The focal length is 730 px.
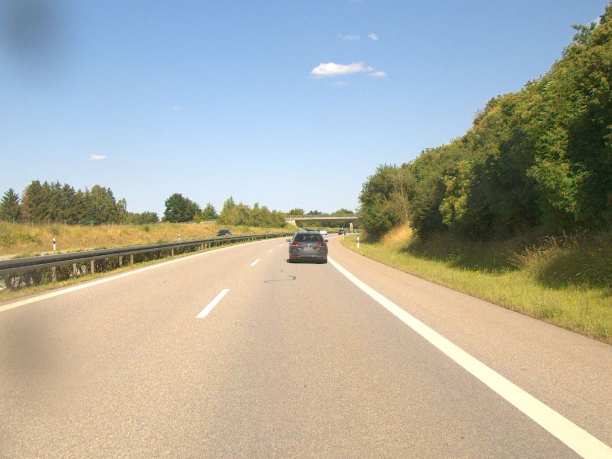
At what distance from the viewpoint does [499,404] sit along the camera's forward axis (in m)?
6.56

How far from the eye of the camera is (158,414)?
5931mm

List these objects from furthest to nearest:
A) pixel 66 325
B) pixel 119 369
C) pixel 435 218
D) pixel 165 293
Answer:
pixel 435 218
pixel 165 293
pixel 66 325
pixel 119 369

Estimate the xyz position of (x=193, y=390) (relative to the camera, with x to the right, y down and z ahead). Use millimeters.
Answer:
(-1047, 1426, 6784)

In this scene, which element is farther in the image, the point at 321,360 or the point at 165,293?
the point at 165,293

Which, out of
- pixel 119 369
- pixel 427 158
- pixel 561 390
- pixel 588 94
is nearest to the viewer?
pixel 561 390

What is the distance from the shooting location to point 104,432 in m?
5.38

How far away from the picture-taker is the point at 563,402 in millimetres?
6606

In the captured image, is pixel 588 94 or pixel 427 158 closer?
pixel 588 94

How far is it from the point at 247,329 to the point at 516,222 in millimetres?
23668

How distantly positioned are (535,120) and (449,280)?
6.43m

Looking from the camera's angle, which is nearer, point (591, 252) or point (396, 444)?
point (396, 444)

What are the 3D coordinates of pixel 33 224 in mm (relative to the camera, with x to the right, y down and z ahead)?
(-28152, -446, 74879)

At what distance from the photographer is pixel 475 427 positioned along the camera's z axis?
5.77 meters

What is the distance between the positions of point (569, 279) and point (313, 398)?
15.7 metres

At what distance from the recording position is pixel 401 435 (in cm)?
547

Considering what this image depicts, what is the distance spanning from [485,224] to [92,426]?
31.3m

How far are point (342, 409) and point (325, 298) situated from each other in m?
9.94

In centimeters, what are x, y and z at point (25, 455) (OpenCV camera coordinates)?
(-183, 141, 474)

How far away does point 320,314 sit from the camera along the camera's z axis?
13.1 m

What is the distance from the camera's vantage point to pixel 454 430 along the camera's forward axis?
5.70 metres

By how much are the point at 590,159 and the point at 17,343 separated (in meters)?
19.4

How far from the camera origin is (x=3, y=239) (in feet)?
194
